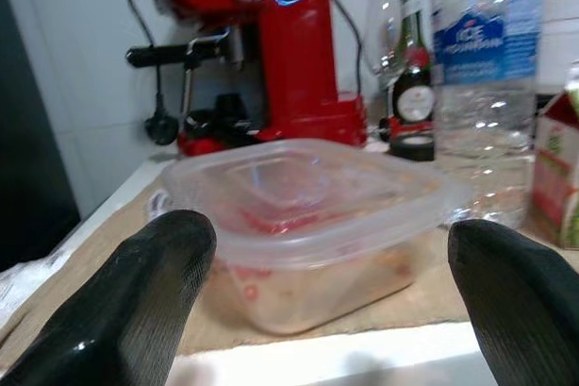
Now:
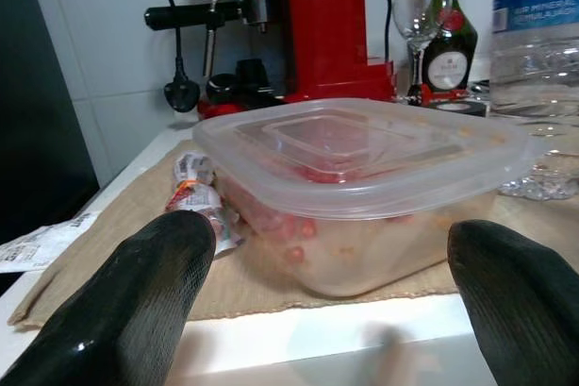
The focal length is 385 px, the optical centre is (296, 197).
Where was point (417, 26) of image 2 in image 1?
[385, 63]
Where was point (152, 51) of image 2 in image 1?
[134, 86]
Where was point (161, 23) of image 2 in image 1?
[142, 61]
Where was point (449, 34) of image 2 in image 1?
[416, 70]
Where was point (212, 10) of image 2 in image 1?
[189, 52]
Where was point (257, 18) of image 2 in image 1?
[234, 58]
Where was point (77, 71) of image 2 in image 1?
[61, 105]
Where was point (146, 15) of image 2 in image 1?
[128, 54]
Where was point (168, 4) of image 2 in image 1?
[149, 44]
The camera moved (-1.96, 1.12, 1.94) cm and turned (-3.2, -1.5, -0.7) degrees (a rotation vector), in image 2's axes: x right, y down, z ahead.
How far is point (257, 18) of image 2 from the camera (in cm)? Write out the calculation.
Match in image 1: (234, 58)
Lens distortion: small
Corrected for the turn = (234, 58) rotated by (3.2, 1.5, 0.7) degrees = (245, 33)
Shift in y = 33 − 18 = 15 px
Pixels from centre = 33 − 197 = -164 px
Depth = (focal length × move down − pixels from centre × move ahead) / shift = (385 × 1.12 − (-164) × 1.94) / 15 = (431.2 − (-318.16)) / 15 = 749.36 / 15 = 50.0 cm
